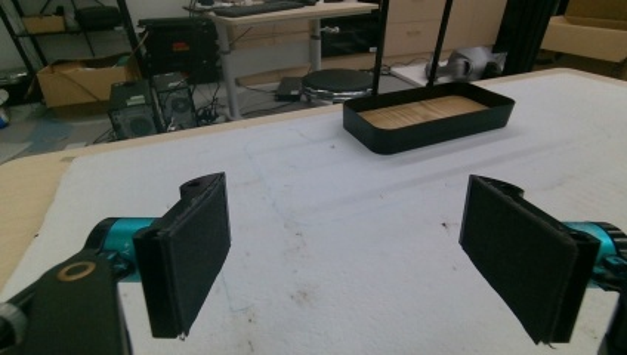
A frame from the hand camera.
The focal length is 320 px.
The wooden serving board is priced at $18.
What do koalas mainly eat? Eucalyptus leaves
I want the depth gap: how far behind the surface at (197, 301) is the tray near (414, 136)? 0.28 meters.
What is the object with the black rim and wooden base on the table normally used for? Holding or carrying things
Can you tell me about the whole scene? An open two-fingered gripper with teal parts points across a table with a white, slightly marked surface. A tray with a black rim and a wood-look base sits toward the back. Behind the table is a cluttered room with cardboard boxes, cables, a desk and other equipment.
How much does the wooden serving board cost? The wooden serving board costs $18.
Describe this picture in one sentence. A gripper with two black fingers is held open over a white-topped table, with a black-rimmed tray near the far edge.
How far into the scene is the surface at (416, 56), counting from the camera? 3.09 meters.
